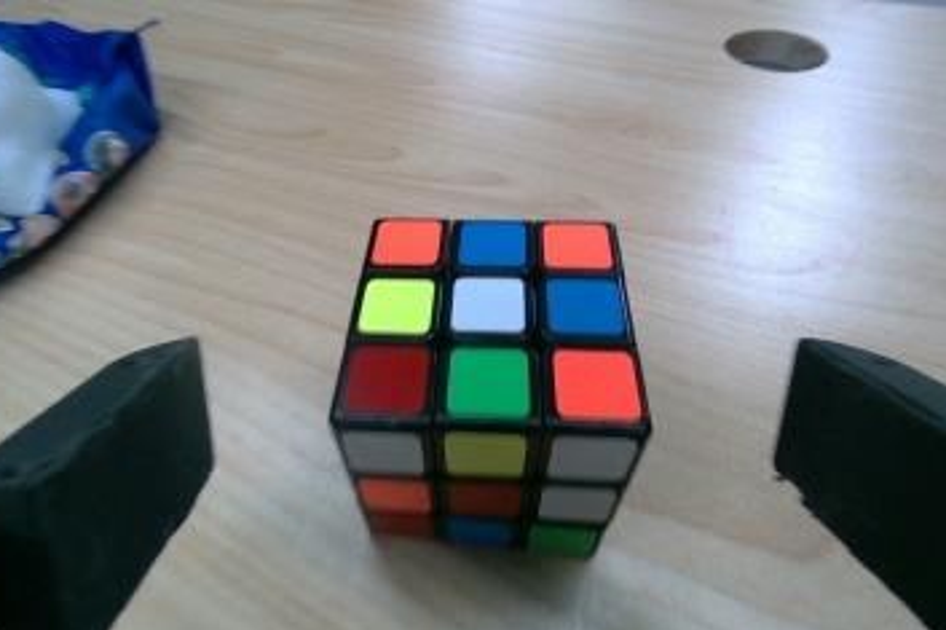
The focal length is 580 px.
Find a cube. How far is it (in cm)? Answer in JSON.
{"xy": [489, 408], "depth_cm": 10.1}
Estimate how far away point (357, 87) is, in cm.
29.8
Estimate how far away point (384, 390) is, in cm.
10.5
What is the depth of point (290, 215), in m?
0.230
